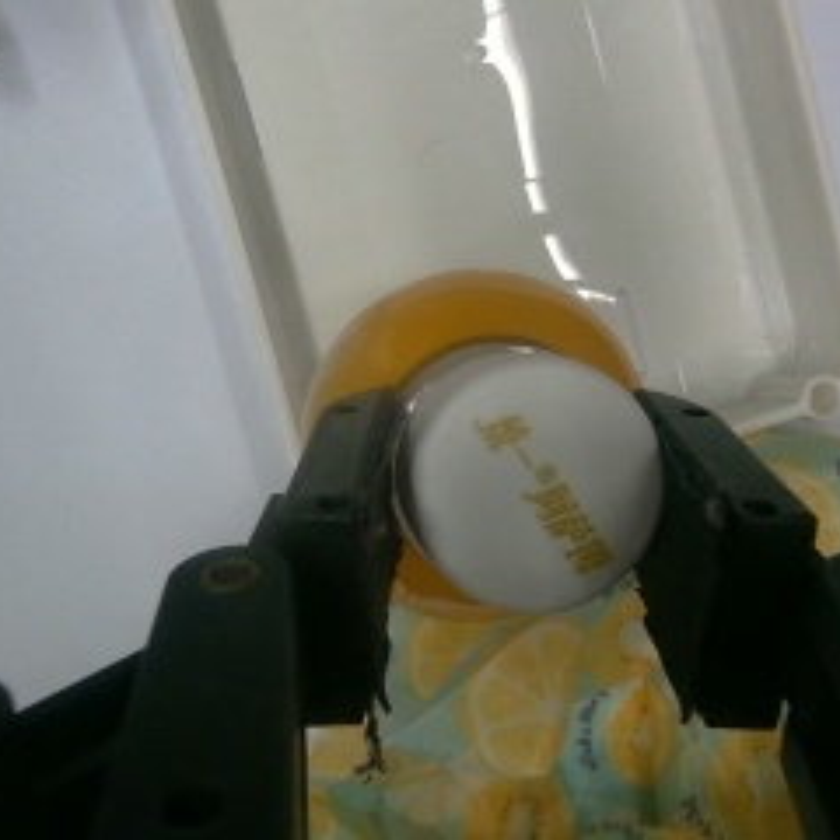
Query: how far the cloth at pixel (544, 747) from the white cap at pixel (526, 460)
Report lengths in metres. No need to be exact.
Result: 0.15 m
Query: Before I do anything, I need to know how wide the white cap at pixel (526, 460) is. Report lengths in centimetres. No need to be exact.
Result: 3 cm
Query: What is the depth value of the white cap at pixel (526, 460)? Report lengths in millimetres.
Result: 92 mm
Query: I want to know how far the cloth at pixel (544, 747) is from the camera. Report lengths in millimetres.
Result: 211 mm
